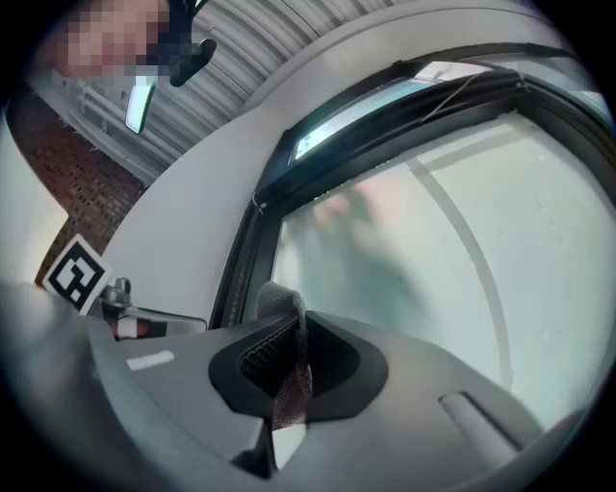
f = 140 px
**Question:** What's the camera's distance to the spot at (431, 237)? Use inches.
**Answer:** About 6.7 inches

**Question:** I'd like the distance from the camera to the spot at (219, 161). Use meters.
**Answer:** About 0.456 meters

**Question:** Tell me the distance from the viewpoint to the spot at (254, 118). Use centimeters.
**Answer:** About 75.4 centimeters

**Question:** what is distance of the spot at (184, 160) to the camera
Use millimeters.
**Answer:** About 340 millimeters

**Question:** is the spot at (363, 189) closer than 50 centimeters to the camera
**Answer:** Yes

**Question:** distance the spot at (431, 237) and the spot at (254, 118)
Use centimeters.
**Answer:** About 112.4 centimeters

